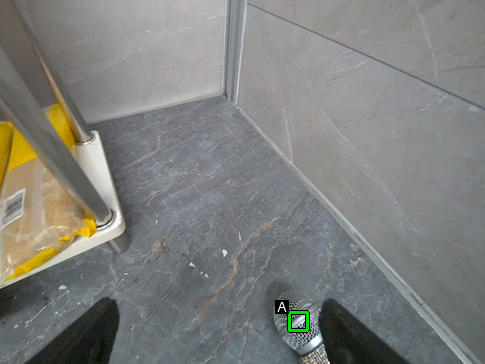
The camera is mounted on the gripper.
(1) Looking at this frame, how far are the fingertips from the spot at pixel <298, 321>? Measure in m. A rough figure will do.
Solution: ~0.15 metres
